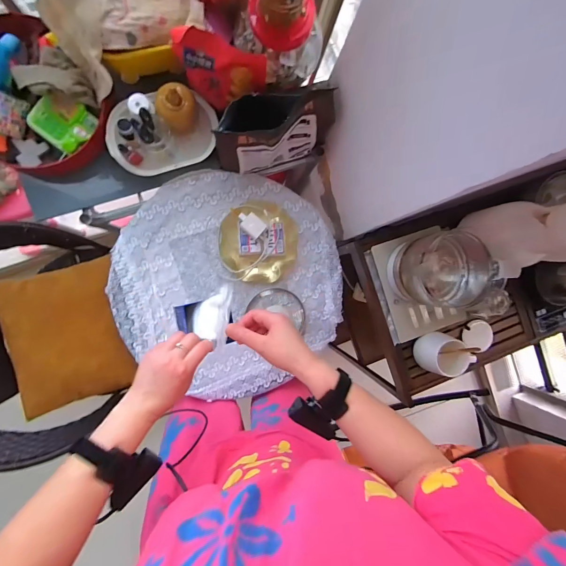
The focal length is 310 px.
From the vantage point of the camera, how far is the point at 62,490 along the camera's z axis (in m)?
0.338

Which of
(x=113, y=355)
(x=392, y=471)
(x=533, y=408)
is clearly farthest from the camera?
(x=533, y=408)

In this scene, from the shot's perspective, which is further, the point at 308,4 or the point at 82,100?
the point at 82,100

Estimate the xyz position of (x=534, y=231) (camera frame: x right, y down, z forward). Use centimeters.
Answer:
(46.0, -9.5, 57.3)

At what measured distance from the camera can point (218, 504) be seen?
319 millimetres

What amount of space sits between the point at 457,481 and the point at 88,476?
0.401 meters

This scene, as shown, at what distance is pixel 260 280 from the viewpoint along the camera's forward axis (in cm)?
79.1

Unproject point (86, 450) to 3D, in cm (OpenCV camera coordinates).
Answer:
(-23.8, 20.2, 37.8)

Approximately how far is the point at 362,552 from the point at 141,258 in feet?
2.333

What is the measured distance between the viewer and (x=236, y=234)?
764mm

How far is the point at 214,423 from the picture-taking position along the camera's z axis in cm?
67.7

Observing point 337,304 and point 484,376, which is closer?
point 337,304

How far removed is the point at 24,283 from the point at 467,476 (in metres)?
0.982

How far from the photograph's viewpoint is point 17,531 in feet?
0.990

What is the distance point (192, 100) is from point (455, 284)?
0.704 m

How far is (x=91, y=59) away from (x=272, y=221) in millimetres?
494

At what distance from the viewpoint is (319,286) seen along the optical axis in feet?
2.687

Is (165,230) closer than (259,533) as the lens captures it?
No

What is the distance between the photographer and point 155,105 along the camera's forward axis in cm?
69.6

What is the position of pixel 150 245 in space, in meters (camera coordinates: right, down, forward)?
(-0.325, -0.091, 0.766)

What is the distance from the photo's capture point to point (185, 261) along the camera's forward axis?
2.558 feet

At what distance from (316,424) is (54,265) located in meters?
0.849

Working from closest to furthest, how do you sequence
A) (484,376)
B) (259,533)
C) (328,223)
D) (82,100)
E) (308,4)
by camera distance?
(259,533) → (308,4) → (82,100) → (328,223) → (484,376)
